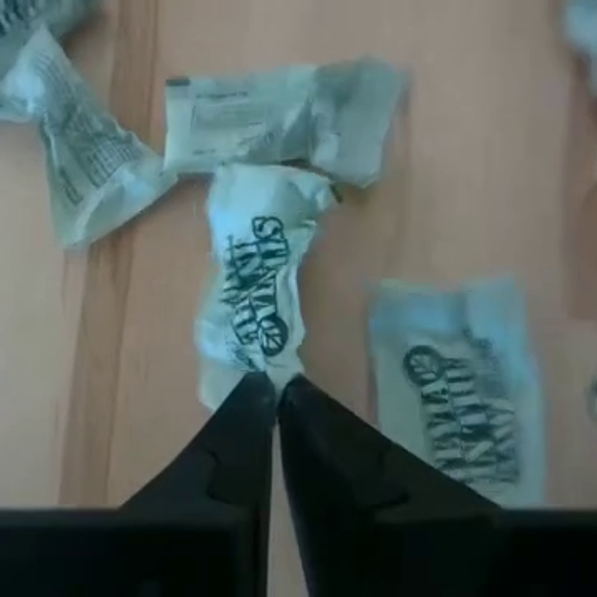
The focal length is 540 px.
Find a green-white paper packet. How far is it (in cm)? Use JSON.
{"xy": [456, 372], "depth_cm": 10.7}
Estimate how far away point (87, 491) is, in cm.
11.9
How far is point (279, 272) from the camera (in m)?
0.113
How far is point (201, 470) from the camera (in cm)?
6.7
